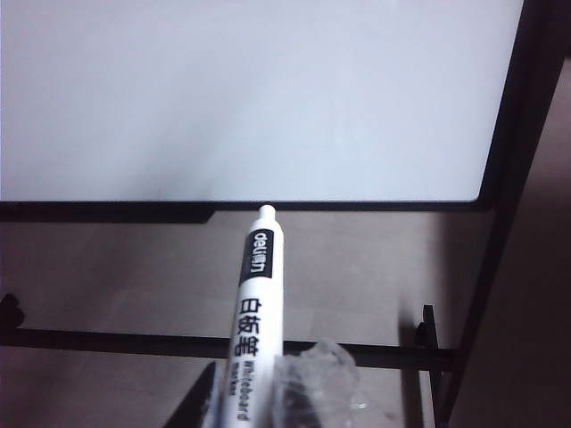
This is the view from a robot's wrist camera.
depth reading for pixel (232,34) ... 0.37 meters.
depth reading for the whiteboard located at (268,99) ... 0.41 meters.
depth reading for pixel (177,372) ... 1.15 meters.
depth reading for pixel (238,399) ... 0.09 meters.
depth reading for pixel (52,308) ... 1.43 meters.
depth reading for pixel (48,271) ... 1.57 meters.
